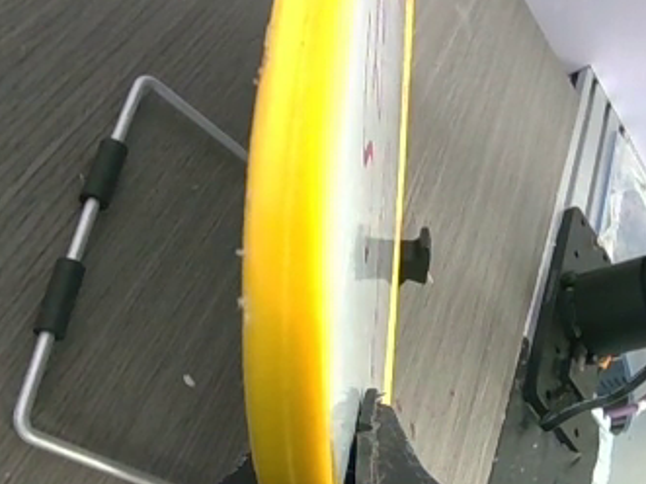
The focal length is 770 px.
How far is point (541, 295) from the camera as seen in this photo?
53.0 centimetres

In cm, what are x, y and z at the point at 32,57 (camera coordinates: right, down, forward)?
(-10.2, -6.4, 27.7)

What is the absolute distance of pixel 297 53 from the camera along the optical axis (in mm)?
76

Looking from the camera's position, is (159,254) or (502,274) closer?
(159,254)

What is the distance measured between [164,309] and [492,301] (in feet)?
0.826

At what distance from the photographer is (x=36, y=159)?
265mm

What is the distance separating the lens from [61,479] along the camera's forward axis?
0.234 m

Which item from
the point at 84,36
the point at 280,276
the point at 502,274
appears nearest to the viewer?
the point at 280,276

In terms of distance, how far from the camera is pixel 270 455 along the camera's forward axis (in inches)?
2.96

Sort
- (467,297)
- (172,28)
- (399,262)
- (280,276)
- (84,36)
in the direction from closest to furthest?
1. (280,276)
2. (84,36)
3. (172,28)
4. (399,262)
5. (467,297)

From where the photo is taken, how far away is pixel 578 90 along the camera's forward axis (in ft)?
2.373

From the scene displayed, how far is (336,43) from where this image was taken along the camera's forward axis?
0.250ft

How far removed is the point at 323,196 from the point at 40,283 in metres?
0.204

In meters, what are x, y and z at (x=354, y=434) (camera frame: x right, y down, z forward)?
(0.005, 0.030, 0.117)

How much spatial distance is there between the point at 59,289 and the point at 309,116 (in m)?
0.199

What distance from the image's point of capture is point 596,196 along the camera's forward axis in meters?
0.661

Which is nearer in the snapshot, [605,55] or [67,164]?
[67,164]

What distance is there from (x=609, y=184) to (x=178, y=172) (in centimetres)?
49.9

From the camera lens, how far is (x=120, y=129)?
293 millimetres

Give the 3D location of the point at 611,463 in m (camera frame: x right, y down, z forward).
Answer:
(0.210, 0.161, 0.537)

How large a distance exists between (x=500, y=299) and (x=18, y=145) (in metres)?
0.317

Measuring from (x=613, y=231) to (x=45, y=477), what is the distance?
0.561 m

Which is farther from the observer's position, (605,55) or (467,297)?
(605,55)
